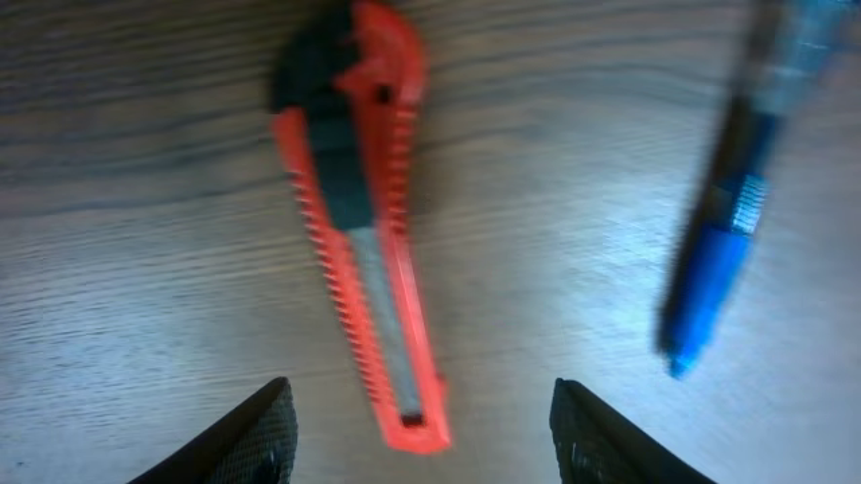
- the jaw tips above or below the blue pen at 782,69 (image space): below
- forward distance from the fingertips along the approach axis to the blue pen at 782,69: 4.5 cm
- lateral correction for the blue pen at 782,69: right
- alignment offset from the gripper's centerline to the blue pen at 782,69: right by 8.9 cm and up by 6.5 cm
